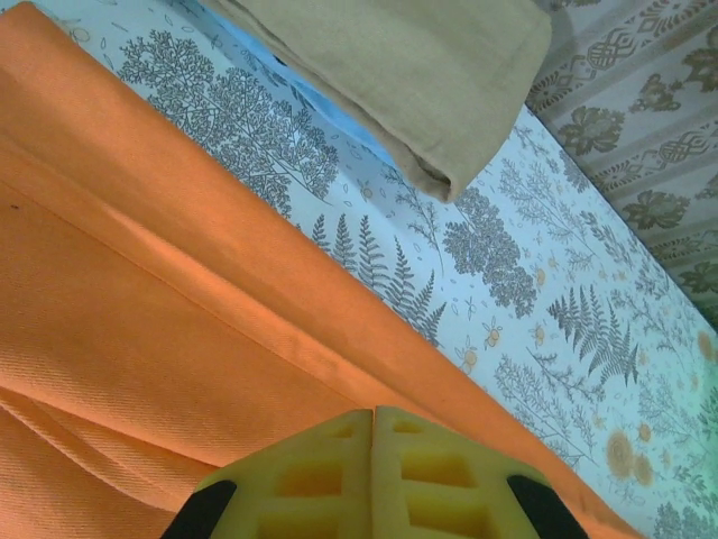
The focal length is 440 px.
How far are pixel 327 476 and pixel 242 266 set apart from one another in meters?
0.204

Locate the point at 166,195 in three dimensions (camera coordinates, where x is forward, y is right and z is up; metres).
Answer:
(0.248, -0.112, 0.042)

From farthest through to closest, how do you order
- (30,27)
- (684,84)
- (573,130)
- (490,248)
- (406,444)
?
(573,130) > (684,84) > (490,248) > (30,27) > (406,444)

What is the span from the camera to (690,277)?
0.601 m

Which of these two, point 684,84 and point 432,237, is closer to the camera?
point 432,237

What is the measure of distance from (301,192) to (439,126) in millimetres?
104

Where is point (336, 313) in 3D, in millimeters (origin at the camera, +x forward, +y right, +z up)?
(288, -18, -29)

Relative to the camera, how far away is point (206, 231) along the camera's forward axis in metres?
0.256

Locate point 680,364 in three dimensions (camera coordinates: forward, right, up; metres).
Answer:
(0.535, 0.393, -0.116)

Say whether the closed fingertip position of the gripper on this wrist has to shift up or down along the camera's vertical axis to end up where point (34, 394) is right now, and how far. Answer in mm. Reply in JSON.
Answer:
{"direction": "down", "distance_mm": 20}

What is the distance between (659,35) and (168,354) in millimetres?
502

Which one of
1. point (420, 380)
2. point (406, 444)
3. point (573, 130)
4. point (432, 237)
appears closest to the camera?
point (406, 444)

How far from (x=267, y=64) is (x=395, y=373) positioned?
23.5 centimetres

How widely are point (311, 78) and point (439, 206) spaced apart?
0.158 m

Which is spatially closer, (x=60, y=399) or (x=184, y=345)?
(x=60, y=399)

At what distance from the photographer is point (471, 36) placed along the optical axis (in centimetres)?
31.3

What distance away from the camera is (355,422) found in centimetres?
8.4

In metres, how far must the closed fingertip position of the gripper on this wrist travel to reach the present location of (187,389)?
0.160

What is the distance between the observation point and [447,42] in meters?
0.293

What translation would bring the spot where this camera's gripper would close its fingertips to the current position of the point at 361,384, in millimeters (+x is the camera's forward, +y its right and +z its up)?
(190, -2, -40)

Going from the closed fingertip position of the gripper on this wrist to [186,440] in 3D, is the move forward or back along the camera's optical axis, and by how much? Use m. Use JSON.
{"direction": "forward", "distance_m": 0.120}

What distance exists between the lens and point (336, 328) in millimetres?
285

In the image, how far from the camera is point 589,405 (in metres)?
0.422

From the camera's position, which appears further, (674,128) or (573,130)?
(573,130)

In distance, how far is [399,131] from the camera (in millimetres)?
263

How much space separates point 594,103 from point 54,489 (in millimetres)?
568

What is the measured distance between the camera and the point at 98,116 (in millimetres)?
233
